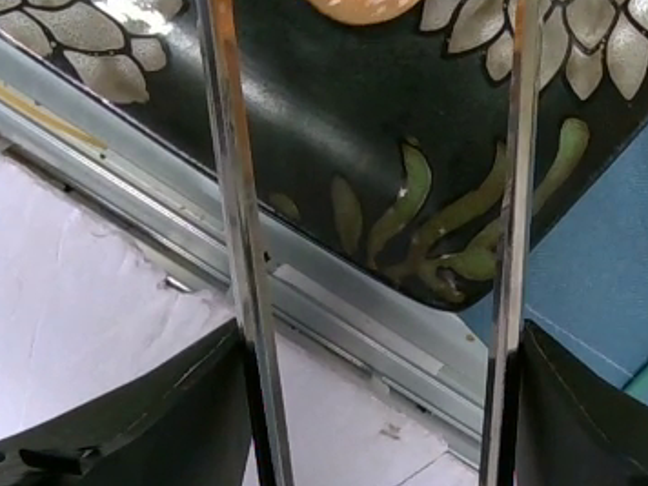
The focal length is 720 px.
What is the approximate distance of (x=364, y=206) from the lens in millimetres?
224

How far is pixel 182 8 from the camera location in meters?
0.216

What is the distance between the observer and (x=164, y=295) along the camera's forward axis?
0.267 metres

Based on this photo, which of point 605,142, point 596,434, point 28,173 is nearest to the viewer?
point 596,434

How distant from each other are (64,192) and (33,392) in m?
0.089

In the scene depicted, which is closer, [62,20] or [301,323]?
[62,20]

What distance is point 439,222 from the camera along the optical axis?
8.73 inches

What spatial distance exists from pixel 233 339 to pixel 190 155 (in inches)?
3.92

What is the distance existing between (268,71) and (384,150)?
1.65 inches

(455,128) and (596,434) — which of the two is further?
(455,128)

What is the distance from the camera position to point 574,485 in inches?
3.36

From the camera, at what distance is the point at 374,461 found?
282mm

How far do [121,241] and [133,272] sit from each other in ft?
0.040

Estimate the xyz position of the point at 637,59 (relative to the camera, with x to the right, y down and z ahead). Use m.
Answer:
(0.088, -0.052, 0.191)

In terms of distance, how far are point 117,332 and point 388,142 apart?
5.11 inches

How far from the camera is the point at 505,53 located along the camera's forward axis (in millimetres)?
206

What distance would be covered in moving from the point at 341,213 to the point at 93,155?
0.090 m

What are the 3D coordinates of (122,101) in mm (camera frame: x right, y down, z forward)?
(-58, -42, 218)

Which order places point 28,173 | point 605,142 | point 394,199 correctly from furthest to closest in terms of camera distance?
point 28,173 > point 394,199 > point 605,142

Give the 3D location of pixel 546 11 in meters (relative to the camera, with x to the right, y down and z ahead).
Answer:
(0.064, -0.066, 0.199)

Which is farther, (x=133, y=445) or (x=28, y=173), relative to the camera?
(x=28, y=173)

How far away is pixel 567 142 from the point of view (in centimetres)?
20.5

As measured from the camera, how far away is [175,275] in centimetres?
26.4
